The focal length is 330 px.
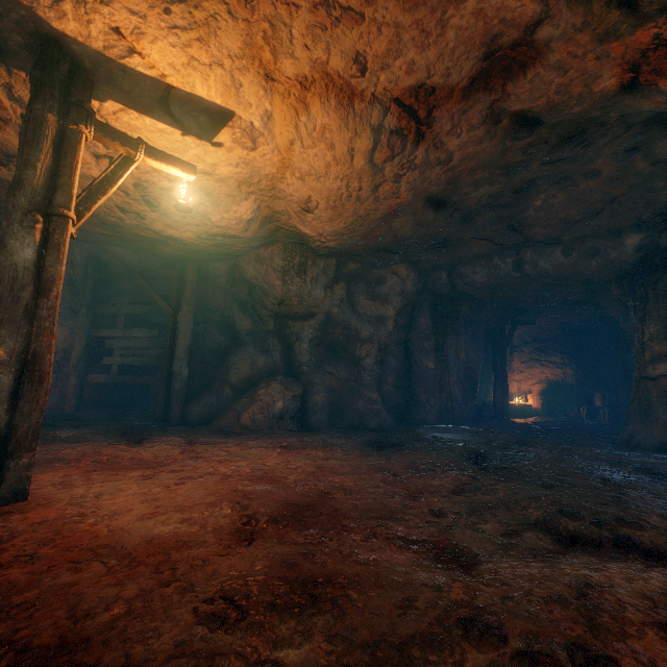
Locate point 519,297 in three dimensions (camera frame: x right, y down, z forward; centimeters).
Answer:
(657, -127, 1177)

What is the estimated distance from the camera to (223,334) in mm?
11109

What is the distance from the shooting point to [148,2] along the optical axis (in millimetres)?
3414

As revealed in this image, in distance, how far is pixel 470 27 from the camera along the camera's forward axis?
3568 mm

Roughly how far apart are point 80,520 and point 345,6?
18.3 feet

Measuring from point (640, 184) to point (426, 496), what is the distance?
7.18 meters

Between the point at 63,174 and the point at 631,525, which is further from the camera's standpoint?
the point at 63,174

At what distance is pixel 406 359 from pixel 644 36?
970 centimetres

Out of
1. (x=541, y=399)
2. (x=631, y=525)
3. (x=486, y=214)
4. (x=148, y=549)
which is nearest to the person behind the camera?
(x=148, y=549)

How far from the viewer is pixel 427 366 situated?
37.3 feet

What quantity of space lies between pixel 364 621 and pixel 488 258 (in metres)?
10.4

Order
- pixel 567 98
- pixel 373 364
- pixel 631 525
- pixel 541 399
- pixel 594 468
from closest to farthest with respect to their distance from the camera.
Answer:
1. pixel 631 525
2. pixel 567 98
3. pixel 594 468
4. pixel 373 364
5. pixel 541 399

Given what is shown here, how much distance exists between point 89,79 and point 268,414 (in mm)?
6617

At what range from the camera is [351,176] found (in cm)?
574

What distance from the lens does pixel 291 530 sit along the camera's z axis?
2.68 meters

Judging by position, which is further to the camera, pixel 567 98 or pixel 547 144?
pixel 547 144

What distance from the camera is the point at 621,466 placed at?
596 centimetres

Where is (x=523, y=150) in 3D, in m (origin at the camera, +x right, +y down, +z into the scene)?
(2.91, -2.80, 5.11)

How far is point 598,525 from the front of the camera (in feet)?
9.49

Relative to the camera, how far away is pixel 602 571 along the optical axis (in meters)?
2.12

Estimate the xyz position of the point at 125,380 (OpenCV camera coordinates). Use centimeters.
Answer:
(-588, 134, 943)

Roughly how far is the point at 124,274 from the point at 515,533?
35.7ft

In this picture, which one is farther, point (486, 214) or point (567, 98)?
point (486, 214)
